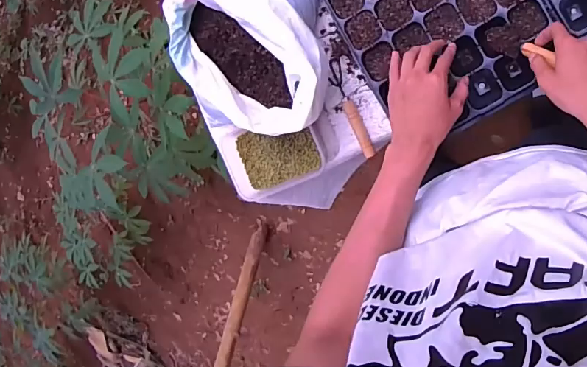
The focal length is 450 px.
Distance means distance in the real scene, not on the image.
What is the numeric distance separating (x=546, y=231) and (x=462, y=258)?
74 mm

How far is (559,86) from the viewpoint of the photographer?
15.53 inches

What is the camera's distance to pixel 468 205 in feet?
1.423

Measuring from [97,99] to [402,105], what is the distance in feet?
5.725

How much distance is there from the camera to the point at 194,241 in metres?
1.896

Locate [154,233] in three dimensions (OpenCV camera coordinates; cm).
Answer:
(-61.4, 23.1, 190.7)

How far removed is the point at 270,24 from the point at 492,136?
3.062 feet

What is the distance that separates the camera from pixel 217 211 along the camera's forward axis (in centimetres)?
181.8

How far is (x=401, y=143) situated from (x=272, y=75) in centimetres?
22.7

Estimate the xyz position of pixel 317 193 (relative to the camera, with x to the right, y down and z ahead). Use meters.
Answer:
(0.046, 0.019, 0.861)

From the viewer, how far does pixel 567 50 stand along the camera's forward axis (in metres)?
0.388

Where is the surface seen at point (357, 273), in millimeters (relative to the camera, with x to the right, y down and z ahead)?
(61, 93, 457)

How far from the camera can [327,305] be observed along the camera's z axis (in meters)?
0.444

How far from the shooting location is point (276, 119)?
612 millimetres

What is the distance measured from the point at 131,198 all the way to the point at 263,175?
1176 millimetres

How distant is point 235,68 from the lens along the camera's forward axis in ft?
2.178

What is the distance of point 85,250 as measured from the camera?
157.7 cm
